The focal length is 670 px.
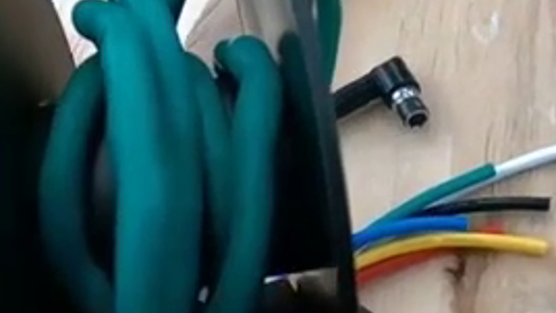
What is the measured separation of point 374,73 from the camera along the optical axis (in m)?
0.272

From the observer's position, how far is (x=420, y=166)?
0.251 meters

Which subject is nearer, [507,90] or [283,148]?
[283,148]

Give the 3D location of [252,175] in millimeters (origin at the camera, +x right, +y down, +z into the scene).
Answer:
(-4, 3, 89)

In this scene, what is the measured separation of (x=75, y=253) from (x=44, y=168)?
1.3 centimetres

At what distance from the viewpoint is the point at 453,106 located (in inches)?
10.29

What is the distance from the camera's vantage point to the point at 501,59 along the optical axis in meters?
0.265

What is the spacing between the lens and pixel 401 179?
0.251 m

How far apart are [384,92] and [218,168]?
0.183 m

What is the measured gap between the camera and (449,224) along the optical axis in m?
0.223

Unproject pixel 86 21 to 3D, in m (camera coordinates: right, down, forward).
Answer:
(-0.029, -0.020, 0.100)

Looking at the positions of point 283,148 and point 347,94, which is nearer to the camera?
point 283,148

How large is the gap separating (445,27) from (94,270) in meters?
0.226

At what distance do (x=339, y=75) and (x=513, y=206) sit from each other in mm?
102

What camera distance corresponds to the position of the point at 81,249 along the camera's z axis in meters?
0.092

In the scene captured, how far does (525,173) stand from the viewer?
23.3cm

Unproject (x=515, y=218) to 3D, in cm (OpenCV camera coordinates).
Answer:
(7.7, 2.1, 22.4)

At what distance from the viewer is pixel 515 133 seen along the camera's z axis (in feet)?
0.796

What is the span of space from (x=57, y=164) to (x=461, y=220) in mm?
161
